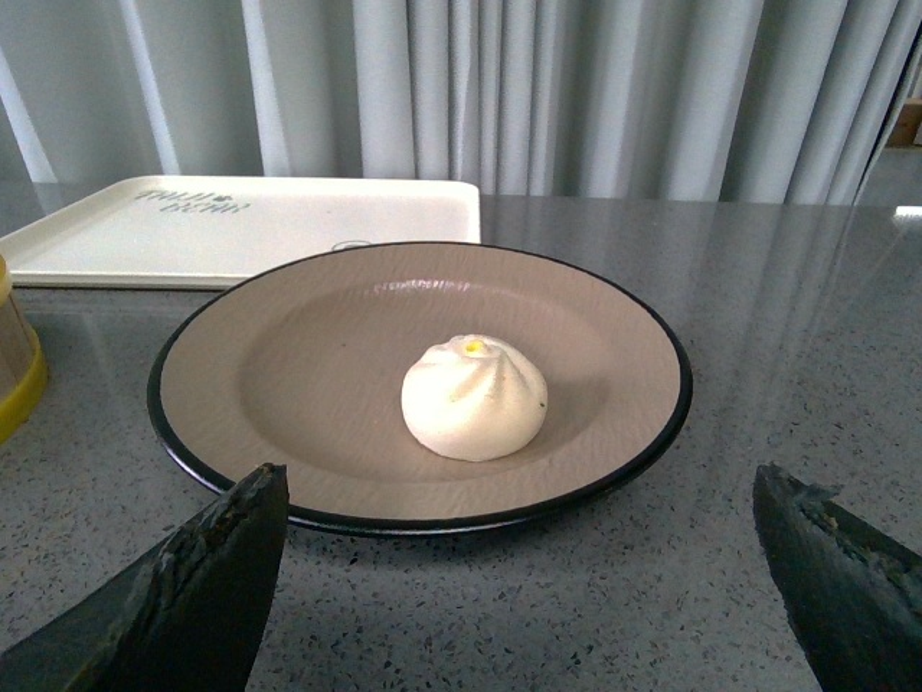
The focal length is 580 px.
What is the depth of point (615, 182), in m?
0.63
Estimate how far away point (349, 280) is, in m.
0.32
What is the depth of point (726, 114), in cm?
58.5
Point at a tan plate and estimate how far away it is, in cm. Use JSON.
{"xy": [283, 374], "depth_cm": 26.1}
